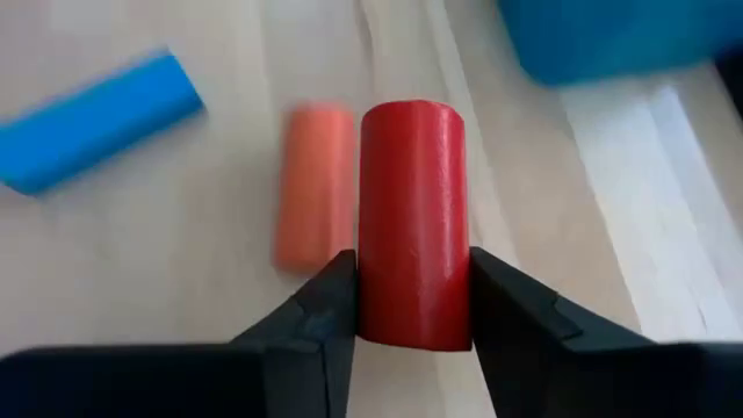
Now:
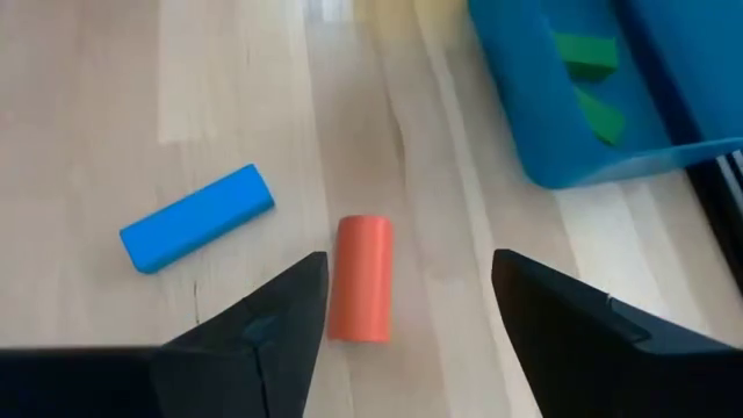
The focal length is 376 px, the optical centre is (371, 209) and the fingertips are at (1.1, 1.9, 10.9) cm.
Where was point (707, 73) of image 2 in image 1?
out of view
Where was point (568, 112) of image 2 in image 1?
out of view
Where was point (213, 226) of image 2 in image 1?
[116, 130]
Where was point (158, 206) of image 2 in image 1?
[40, 102]
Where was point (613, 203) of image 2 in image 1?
[631, 106]
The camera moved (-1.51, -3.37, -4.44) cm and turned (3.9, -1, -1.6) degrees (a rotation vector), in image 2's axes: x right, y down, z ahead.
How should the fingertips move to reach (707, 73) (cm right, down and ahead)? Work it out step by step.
Same point in image 1: out of view, so can't triangulate
Depth: about 22.9 cm
Right of the camera: about 20.7 cm
Down from the camera: about -8.4 cm
From the fingertips = (right, down, depth) - fingertips = (20.7, -8.4, 22.9) - (1.1, 1.9, 10.9) = (19.6, -10.3, 12.0) cm
If I closed now, would that point be between the fingertips? no
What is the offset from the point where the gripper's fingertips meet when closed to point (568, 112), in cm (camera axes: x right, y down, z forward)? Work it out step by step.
Same point in image 1: out of view, so can't triangulate
Depth: about 18.5 cm
Right of the camera = (x - centre x) * depth / focal length = (568 - 371) * 18.5 / 376 = 9.7 cm
Down from the camera = (y - centre y) * depth / focal length = (112 - 209) * 18.5 / 376 = -4.8 cm
From the fingertips = (right, down, depth) - fingertips = (9.7, -4.8, 18.5) - (1.1, 1.9, 10.9) = (8.6, -6.7, 7.6) cm
If I closed now, would that point be between the fingertips? no
